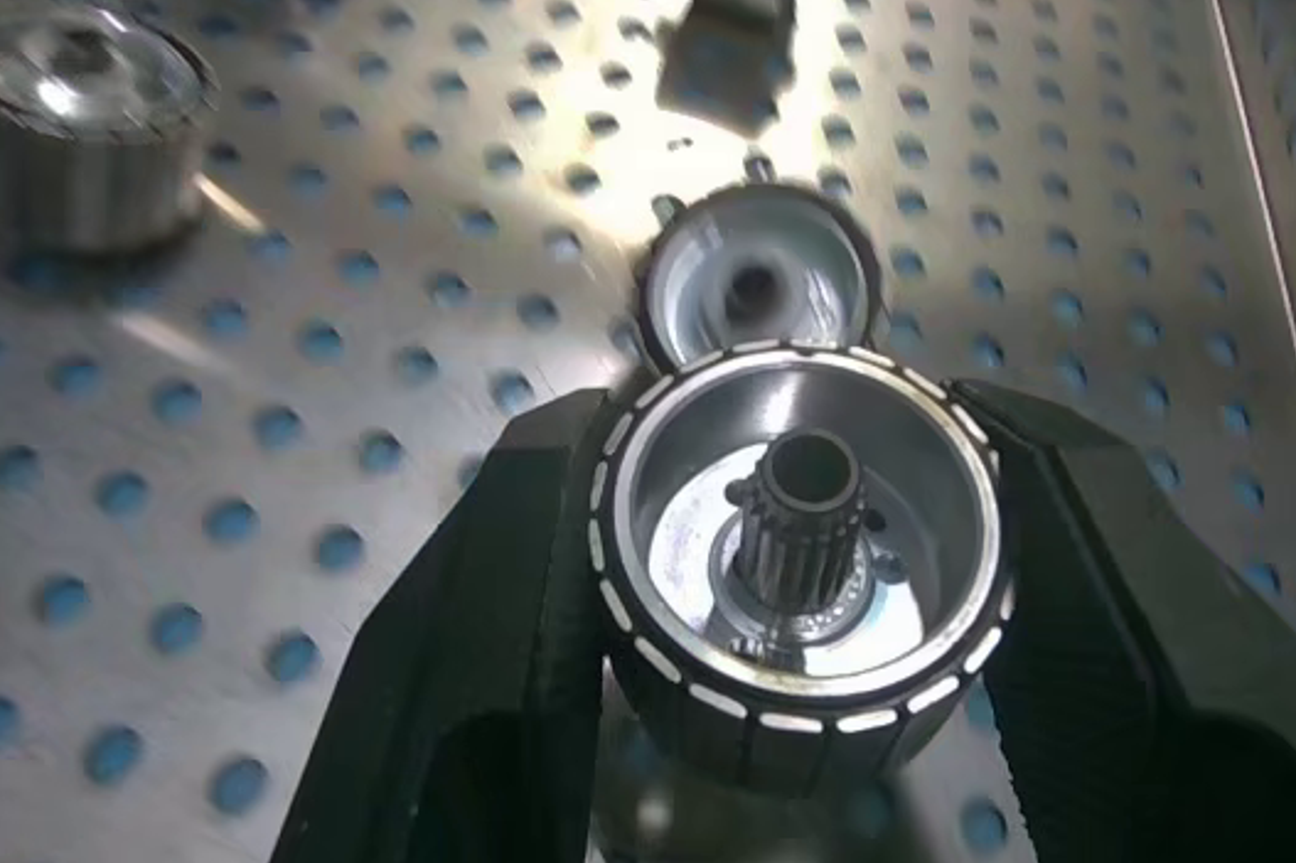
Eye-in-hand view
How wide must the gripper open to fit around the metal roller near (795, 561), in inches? 1.4 inches.
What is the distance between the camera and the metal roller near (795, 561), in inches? 3.3 inches.
